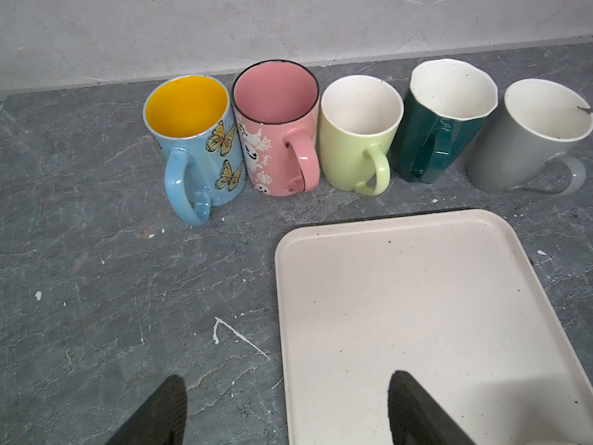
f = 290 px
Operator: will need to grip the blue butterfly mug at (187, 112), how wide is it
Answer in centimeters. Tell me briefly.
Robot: Approximately 7.2 cm.
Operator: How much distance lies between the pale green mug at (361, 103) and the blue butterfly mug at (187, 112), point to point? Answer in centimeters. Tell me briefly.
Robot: Straight line: 19.4 cm.
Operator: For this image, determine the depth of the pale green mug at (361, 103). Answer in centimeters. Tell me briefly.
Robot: 33.0 cm.
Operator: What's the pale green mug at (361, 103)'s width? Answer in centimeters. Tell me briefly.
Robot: roughly 7.2 cm
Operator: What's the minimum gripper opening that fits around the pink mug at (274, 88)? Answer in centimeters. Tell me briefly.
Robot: Something like 7.9 cm.
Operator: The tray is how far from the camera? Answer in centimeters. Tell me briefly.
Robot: 31.0 cm.
